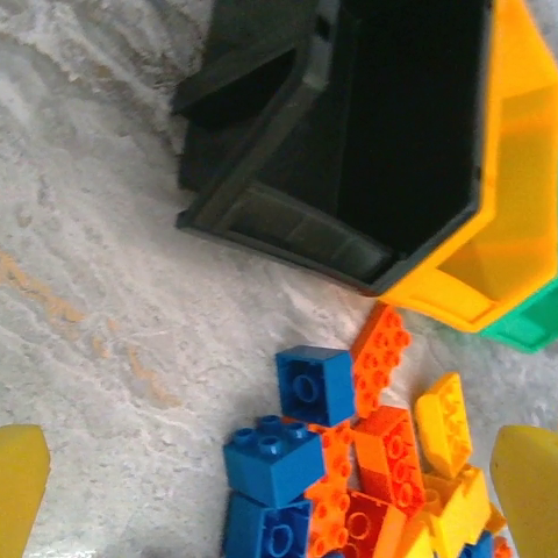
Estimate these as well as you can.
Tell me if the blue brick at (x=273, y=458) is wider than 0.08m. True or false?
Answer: false
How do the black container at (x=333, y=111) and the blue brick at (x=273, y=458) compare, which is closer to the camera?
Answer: blue brick
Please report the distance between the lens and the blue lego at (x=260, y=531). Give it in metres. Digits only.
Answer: 0.184
